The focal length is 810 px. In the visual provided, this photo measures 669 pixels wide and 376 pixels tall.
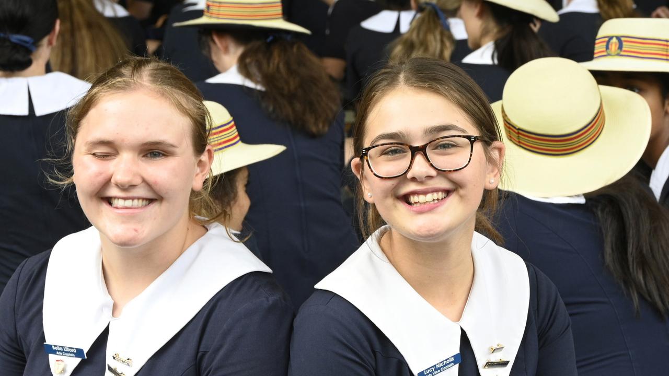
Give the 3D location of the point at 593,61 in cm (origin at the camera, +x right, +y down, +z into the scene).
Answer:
(96, -47, 302)

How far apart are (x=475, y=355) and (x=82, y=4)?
252 cm

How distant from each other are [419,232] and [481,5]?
212 centimetres

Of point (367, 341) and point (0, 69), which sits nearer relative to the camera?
point (367, 341)

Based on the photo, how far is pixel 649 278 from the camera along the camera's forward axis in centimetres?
219

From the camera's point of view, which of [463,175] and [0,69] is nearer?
[463,175]

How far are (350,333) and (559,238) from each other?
85 centimetres

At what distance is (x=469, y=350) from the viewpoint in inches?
70.9

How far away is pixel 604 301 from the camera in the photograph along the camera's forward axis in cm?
220

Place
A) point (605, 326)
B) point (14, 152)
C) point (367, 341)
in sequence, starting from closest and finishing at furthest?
point (367, 341), point (605, 326), point (14, 152)

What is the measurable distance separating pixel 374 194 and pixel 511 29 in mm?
2031

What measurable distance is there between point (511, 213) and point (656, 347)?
530 millimetres

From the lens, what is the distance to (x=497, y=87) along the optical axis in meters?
3.40

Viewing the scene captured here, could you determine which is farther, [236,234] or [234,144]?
[234,144]

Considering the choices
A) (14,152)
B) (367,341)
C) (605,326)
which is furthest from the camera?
(14,152)

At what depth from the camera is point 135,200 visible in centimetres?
178

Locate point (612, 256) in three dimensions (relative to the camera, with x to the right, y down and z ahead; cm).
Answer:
(76, 19, 222)

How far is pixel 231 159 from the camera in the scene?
8.48ft

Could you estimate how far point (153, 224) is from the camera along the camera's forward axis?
1.81 meters

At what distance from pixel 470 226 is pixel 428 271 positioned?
0.15m

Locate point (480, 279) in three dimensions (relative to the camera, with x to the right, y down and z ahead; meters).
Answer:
(0.34, 0.21, 1.89)

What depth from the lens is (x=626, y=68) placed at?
289cm

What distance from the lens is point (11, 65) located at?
2779 millimetres
